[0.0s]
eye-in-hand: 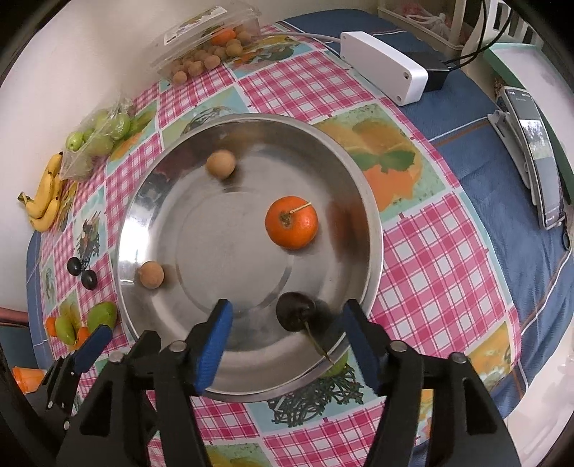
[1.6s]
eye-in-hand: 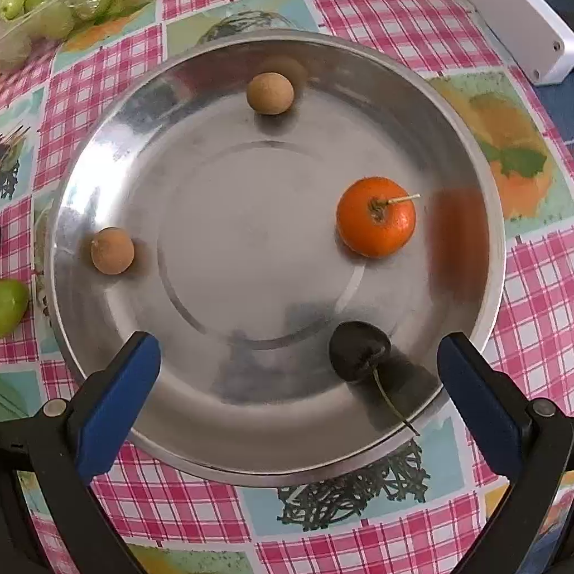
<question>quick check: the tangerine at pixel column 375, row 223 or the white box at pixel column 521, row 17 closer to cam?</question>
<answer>the tangerine</answer>
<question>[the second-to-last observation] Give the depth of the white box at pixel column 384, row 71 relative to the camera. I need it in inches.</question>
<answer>6.3 inches</answer>
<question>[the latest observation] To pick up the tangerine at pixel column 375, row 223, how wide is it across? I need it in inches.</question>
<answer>1.4 inches</answer>
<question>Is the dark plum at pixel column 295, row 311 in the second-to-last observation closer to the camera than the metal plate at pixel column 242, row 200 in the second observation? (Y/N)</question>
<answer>Y</answer>
